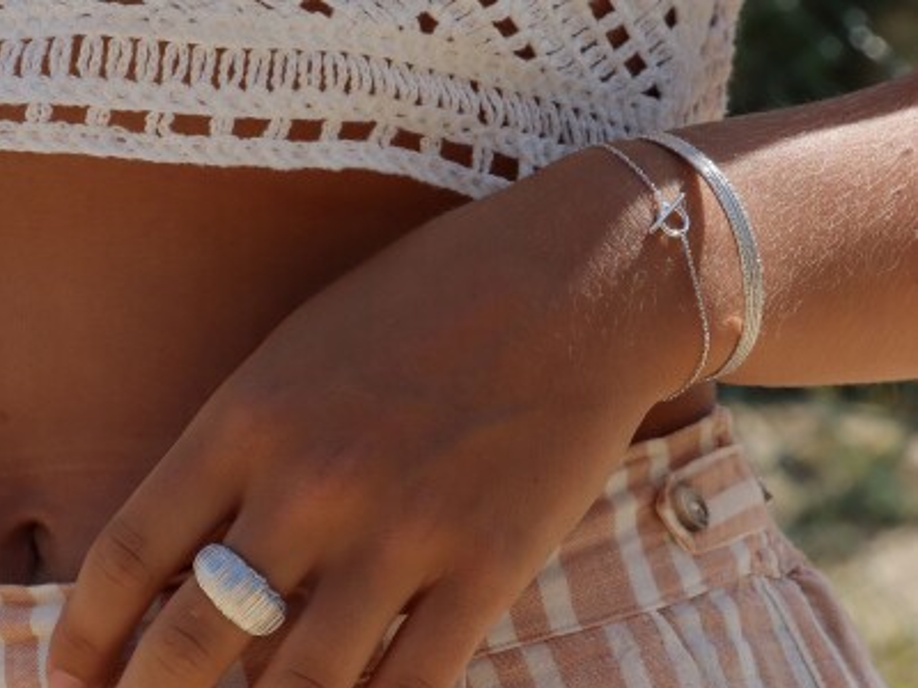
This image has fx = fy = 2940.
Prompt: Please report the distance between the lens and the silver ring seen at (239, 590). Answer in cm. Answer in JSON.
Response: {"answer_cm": 60.3}

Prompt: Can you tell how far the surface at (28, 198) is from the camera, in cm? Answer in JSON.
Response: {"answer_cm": 67.7}

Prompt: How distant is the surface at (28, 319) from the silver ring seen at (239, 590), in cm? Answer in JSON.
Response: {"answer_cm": 11.1}

